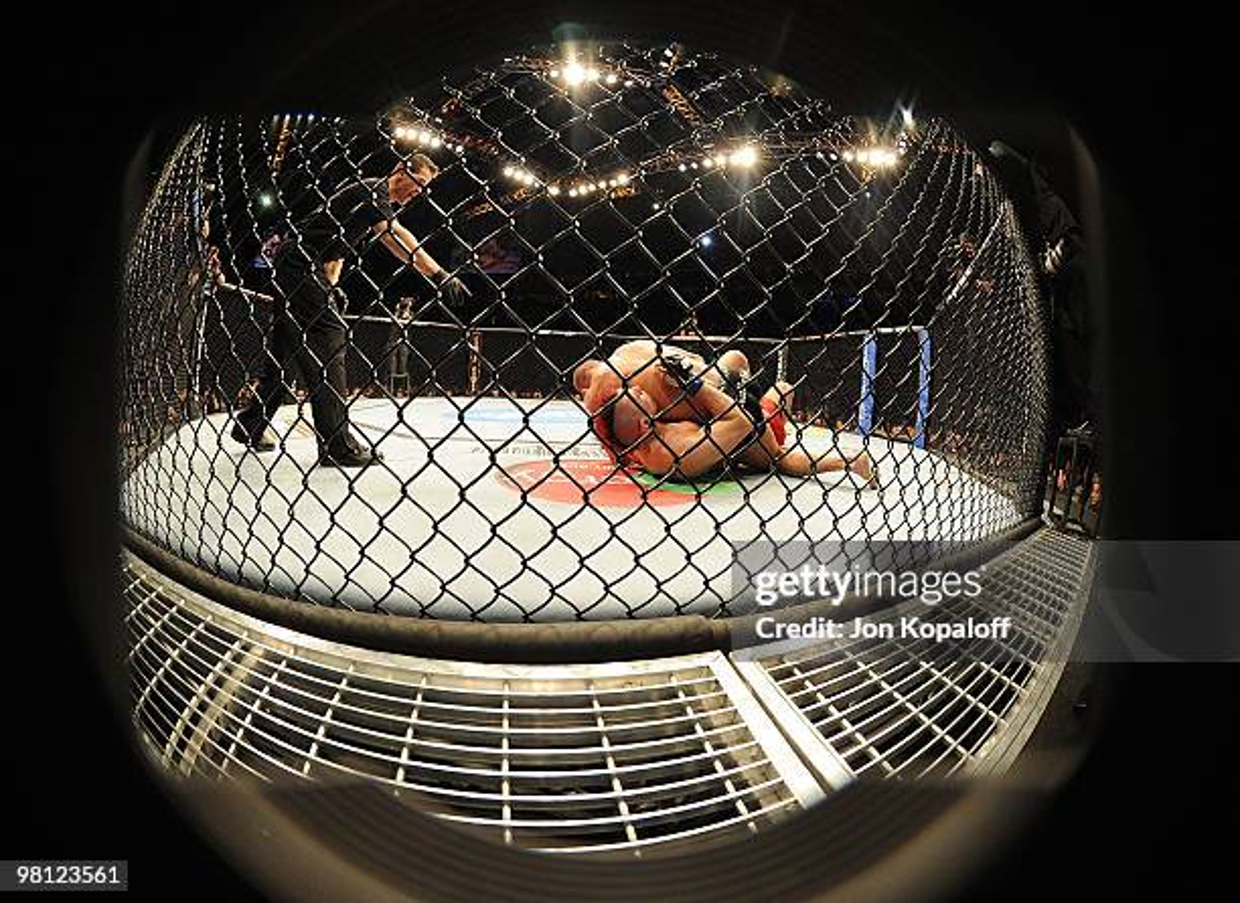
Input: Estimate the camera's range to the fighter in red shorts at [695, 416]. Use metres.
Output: 3.63 m
